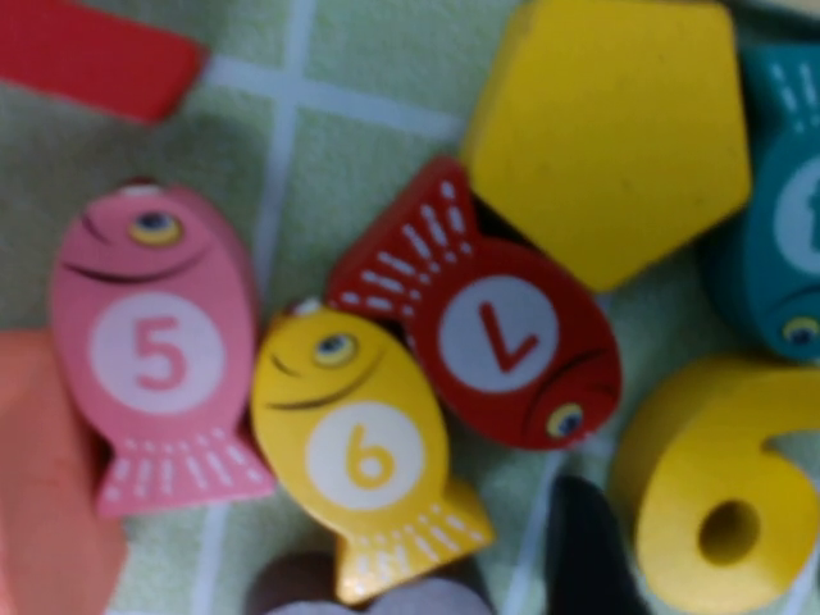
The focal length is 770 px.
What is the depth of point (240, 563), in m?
0.12
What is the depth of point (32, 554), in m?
0.08
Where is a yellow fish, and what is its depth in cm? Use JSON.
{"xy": [359, 450], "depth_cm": 10.1}
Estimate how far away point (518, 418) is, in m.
0.10
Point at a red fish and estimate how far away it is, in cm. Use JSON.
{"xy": [493, 328], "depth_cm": 10.0}
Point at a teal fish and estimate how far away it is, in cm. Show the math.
Location: (782, 218)
Edge pixels: (760, 46), (760, 344)
Size in the image = 344 − 46 = 298 px
True size ≈ 3.9 cm
Depth = focal length × true size / size in the image = 770 × 3.9 / 298 = 10.1 cm
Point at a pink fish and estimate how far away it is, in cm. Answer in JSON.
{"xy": [154, 347], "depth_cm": 9.3}
